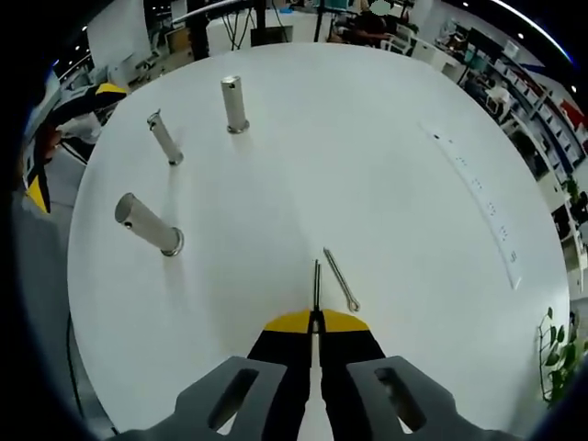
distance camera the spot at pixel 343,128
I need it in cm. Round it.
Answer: 21
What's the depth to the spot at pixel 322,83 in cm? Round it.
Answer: 25
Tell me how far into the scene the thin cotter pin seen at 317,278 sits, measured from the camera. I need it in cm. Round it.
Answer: 14
